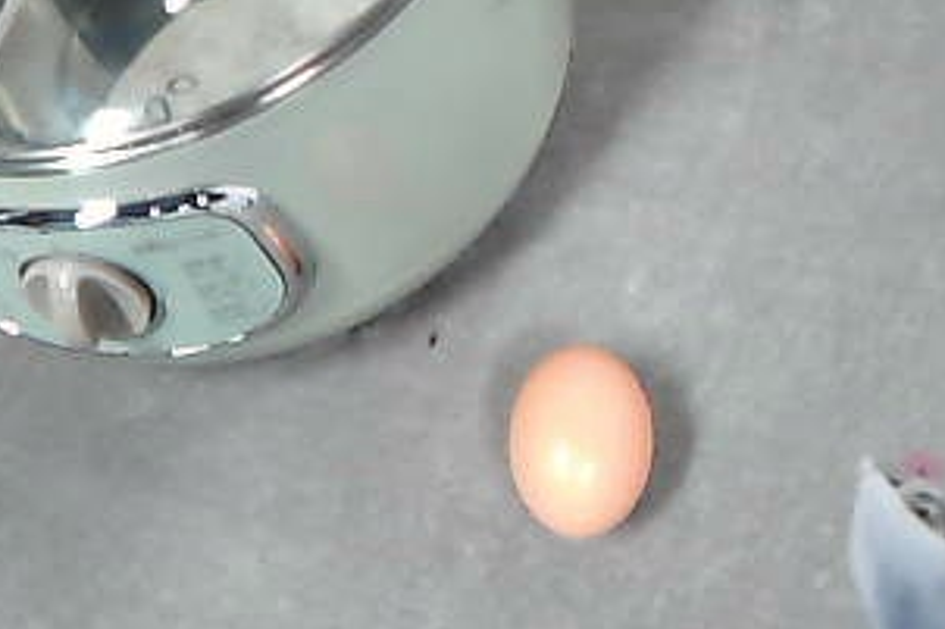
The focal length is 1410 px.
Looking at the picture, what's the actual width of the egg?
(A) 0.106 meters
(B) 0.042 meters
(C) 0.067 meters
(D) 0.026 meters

B

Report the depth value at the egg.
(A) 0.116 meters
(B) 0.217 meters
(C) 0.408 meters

C

